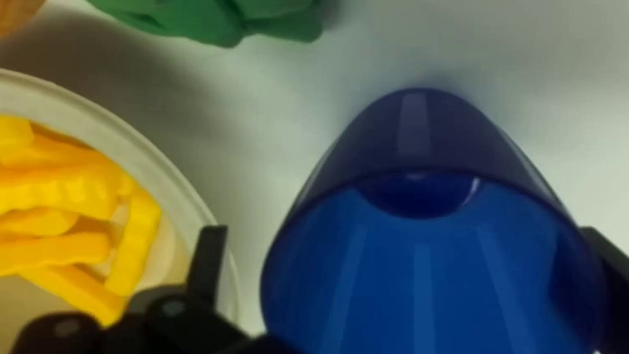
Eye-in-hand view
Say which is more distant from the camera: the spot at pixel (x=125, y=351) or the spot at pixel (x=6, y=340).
The spot at pixel (x=6, y=340) lies farther out.
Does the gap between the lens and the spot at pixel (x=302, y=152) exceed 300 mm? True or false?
False.
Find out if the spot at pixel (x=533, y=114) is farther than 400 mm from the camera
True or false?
False.
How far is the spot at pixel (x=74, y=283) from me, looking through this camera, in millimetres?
Roughly 245 mm from the viewpoint.
